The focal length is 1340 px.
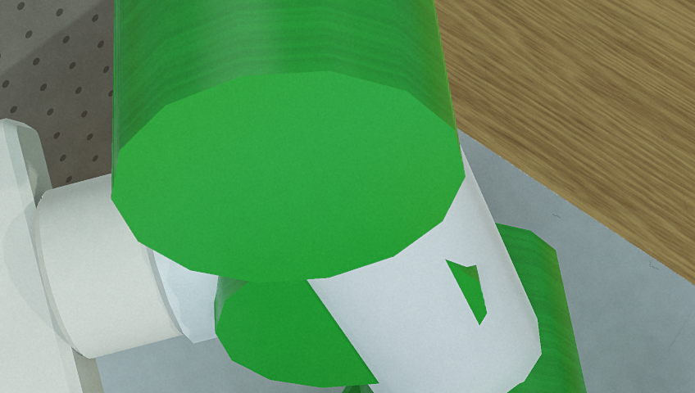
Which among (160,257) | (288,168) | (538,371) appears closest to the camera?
(288,168)

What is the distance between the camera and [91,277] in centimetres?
50.4

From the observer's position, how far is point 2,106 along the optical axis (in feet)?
3.313

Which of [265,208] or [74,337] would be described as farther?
[74,337]

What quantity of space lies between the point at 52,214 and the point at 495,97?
4.094ft

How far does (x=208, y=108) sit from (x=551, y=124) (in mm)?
1370

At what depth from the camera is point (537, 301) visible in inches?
23.35

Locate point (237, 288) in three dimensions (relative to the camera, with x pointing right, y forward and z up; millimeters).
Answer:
(-39, 478, -33)

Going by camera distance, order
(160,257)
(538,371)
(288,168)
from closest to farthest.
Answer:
1. (288,168)
2. (160,257)
3. (538,371)

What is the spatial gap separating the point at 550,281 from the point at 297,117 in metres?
0.277

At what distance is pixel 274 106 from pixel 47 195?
197 millimetres

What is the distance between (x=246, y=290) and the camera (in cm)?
47.8

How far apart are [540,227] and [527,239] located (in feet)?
0.581

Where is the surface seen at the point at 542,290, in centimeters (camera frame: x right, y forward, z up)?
(8.8, 59.9, -4.2)

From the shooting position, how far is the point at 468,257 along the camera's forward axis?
48.5cm

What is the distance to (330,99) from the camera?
35.7 cm

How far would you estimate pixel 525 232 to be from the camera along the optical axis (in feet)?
2.020

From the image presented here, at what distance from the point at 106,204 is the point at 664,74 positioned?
1339 mm

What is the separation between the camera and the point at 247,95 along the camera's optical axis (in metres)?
0.352

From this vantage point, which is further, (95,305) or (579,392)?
(579,392)

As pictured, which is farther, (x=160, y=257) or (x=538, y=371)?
(x=538, y=371)

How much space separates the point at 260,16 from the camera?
358mm

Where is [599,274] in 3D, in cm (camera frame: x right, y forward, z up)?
(14.5, 76.8, -4.5)
